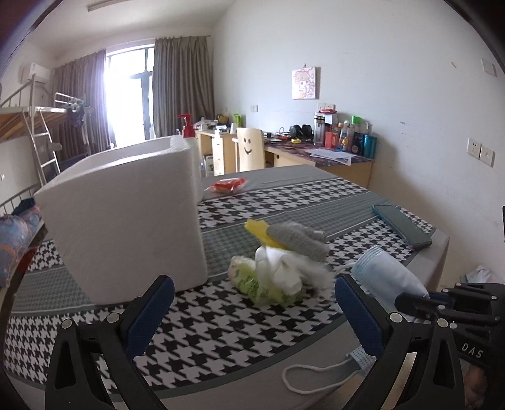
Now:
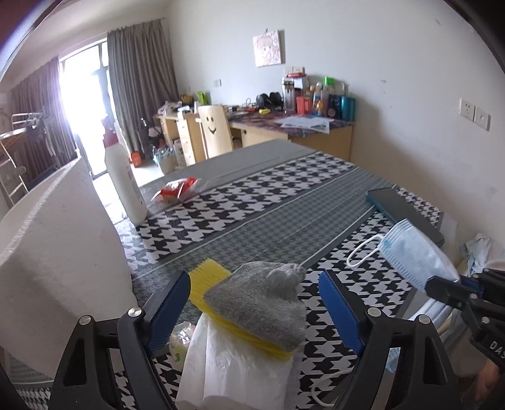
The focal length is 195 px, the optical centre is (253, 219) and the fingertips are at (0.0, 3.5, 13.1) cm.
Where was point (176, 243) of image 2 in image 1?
[230, 217]
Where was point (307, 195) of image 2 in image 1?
[328, 203]
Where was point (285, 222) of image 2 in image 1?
[312, 215]
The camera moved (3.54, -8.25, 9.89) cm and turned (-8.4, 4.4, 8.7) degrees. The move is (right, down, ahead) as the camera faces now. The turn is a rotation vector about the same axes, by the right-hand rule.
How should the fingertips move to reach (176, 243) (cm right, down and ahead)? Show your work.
Same point in image 1: (230, 217)
Lens distortion: small
With the camera's turn undone = (230, 217) rotated by (8.4, -4.4, -8.7) degrees = (212, 193)
Parallax in y = 193 - 243 = -50 px
Pixels from centre = 193 - 219 = -26 px
Depth = (focal length * move down - pixels from centre * move ahead) / parallax = (195 * (-8.25) - (-26) * 9.89) / (-50) = (-1608.75 - (-257.14)) / (-50) = -1351.61 / (-50) = 27.0 cm
Right of the camera: about -11.5 cm
Down from the camera: about 3.5 cm
From the fingertips = (right, down, depth) - fingertips = (-11.5, 3.5, 27.0) - (0.0, 3.5, 13.1) = (-11.5, 0.0, 13.9) cm
Between the fingers? no
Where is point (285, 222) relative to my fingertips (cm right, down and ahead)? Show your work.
Same point in image 1: (312, 215)
Lens distortion: small
With the camera's turn undone = (312, 215) rotated by (8.4, -4.4, -8.7) degrees = (293, 179)
Parallax in y = 179 - 222 = -43 px
Pixels from centre = 179 - 219 = -40 px
Depth = (focal length * move down - pixels from centre * move ahead) / parallax = (195 * (-8.25) - (-40) * 9.89) / (-43) = (-1608.75 - (-395.6)) / (-43) = -1213.15 / (-43) = 28.2 cm
Right of the camera = (x - centre x) * depth / focal length = (285 - 253) * 28.2 / 195 = 4.6 cm
Down from the camera = (y - centre y) * depth / focal length = (222 - 219) * 28.2 / 195 = 0.4 cm
From the fingertips = (right, down, depth) - fingertips = (4.6, 0.4, 28.2) - (0.0, 3.5, 13.1) = (4.6, -3.1, 15.1) cm
Between the fingers? no
